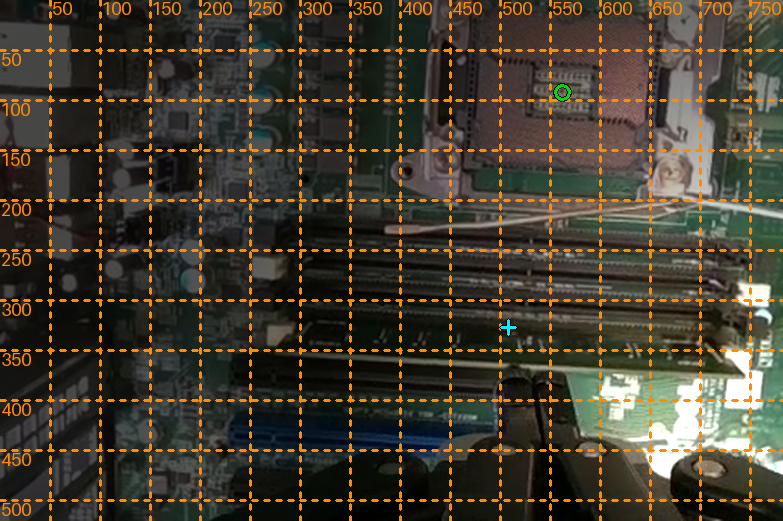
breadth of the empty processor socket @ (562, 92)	5.6 centimeters
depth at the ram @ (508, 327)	21.9 centimeters
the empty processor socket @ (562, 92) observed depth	21.2 centimeters
